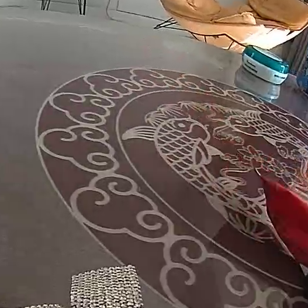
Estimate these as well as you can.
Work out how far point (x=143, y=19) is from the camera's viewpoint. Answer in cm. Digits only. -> 272.8
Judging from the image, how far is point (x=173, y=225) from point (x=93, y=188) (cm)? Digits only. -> 4.8
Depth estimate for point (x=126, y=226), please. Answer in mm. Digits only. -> 179
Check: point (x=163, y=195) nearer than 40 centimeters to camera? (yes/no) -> yes
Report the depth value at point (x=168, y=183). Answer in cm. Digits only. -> 22.2
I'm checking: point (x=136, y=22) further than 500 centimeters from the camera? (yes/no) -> no
